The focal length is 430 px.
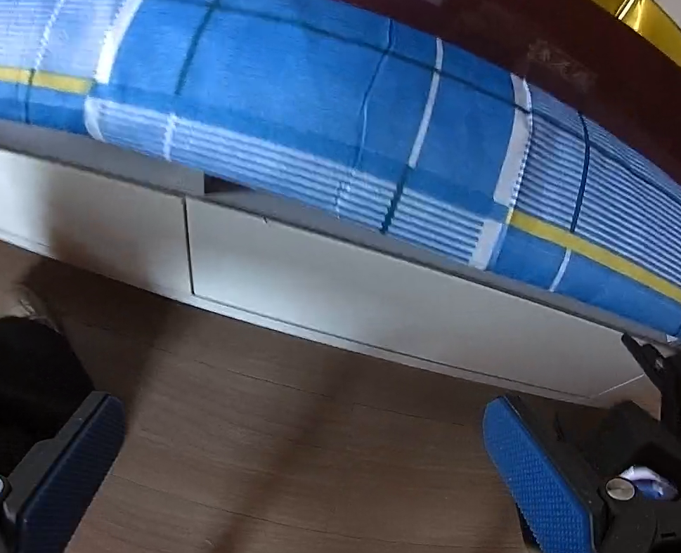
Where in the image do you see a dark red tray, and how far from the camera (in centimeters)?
(504,38), 17.2 centimeters

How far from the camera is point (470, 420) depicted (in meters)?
0.585

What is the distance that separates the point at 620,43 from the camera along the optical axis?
0.150 m

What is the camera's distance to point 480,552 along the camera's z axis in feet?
1.628

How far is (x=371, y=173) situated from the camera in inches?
6.85

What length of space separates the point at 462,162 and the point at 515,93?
0.049 metres

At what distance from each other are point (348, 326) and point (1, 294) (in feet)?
1.639

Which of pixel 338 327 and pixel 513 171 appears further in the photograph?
pixel 338 327

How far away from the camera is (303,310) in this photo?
0.405 m

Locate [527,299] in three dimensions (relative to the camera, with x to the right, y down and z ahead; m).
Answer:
(0.147, 0.019, 0.317)

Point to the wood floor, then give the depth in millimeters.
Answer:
(279, 452), 504 millimeters

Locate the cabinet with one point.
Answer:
[321,284]

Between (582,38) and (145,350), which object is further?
(145,350)

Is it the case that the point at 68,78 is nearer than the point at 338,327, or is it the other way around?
the point at 68,78

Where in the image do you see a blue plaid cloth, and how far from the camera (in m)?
(180, 59), 0.160 m

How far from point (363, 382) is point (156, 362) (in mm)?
276

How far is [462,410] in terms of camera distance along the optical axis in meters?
0.589

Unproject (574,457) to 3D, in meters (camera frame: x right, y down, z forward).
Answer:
(0.052, 0.039, 0.079)

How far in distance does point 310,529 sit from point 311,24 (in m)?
0.519

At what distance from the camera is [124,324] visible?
0.521 meters

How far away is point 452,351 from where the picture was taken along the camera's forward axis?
42.3cm
